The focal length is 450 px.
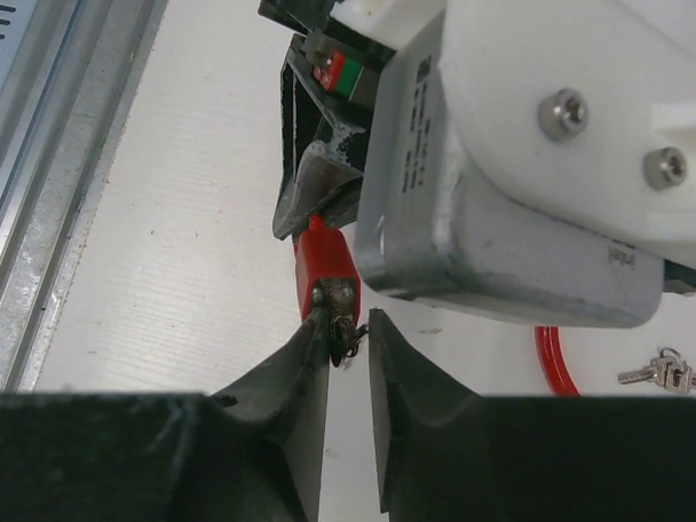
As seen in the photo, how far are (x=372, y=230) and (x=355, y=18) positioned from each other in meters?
0.043

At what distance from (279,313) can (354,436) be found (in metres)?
0.090

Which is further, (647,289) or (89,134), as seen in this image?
(89,134)

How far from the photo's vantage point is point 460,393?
0.260 feet

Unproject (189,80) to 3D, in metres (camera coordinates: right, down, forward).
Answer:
(-0.112, -0.127, 0.316)

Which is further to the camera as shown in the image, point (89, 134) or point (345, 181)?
point (89, 134)

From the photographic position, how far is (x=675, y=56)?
6.0 centimetres

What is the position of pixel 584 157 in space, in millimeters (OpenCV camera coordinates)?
(28, -12, 52)

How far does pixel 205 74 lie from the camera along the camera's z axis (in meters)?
0.317

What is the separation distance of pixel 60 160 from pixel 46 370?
5.50 inches

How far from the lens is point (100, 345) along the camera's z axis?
0.915ft

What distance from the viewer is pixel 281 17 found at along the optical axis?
15.9cm

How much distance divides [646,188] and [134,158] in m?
0.314

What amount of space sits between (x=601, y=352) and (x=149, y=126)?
341 millimetres

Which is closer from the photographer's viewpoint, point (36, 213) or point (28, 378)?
point (28, 378)

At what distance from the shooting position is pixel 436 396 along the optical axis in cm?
7.7

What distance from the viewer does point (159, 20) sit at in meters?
0.326

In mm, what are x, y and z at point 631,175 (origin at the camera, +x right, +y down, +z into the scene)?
(35, -11, 54)

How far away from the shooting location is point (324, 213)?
179 millimetres

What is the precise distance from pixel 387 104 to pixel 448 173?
25 millimetres

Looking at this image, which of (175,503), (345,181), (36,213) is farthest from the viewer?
(36,213)

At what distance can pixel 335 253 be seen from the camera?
0.498ft

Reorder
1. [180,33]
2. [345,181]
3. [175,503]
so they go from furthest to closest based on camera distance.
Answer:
[180,33] > [345,181] > [175,503]
